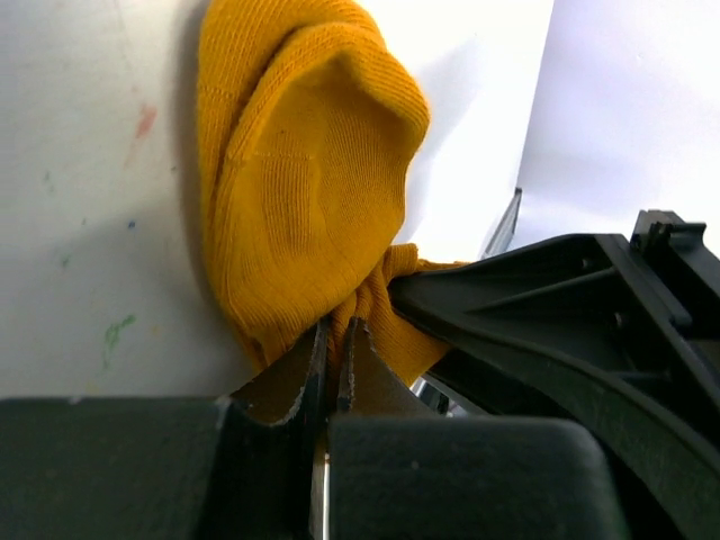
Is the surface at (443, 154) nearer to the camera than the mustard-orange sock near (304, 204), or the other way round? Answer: The mustard-orange sock near (304, 204), I think.
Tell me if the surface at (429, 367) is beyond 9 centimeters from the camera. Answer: Yes.
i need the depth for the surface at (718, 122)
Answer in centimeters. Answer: 45.6 centimeters, roughly.
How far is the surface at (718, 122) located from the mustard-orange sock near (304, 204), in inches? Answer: Straight line: 21.2 inches.
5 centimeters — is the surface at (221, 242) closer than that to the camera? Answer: No.
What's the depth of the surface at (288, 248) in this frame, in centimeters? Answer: It's about 11.5 centimeters away.
